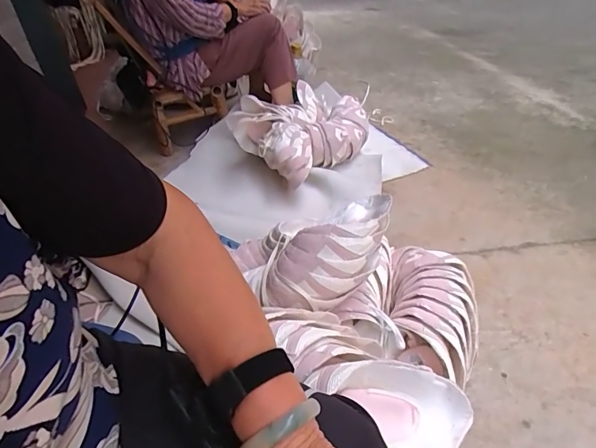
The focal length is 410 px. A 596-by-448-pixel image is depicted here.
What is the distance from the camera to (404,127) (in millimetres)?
1823

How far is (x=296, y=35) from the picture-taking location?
1.625 metres

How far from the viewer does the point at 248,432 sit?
288mm

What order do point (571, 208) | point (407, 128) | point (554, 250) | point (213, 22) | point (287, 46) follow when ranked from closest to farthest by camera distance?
point (554, 250) → point (571, 208) → point (213, 22) → point (287, 46) → point (407, 128)

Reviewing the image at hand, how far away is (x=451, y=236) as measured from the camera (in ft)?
3.694

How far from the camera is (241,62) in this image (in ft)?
5.163

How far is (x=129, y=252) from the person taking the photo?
30.9 cm

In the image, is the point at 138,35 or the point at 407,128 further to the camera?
the point at 407,128

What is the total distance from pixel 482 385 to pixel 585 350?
0.255 metres

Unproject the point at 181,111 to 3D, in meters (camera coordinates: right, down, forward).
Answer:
(-0.453, -0.438, 1.584)

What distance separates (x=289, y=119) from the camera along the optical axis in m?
1.466

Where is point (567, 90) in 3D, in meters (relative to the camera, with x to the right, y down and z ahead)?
(1.403, -0.696, 2.117)

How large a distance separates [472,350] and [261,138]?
0.950m

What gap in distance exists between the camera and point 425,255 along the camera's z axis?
34.46 inches

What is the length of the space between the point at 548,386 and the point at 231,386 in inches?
29.12

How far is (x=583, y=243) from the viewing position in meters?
1.095

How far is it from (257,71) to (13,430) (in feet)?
5.100

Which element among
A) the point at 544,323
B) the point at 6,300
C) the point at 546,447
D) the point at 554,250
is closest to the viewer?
the point at 6,300

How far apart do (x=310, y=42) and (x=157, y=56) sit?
626 mm

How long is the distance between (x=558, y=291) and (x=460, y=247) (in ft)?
0.798

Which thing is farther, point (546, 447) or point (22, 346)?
point (546, 447)

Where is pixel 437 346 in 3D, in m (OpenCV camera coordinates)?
(0.243, 0.214, 0.709)

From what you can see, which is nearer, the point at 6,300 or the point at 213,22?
the point at 6,300
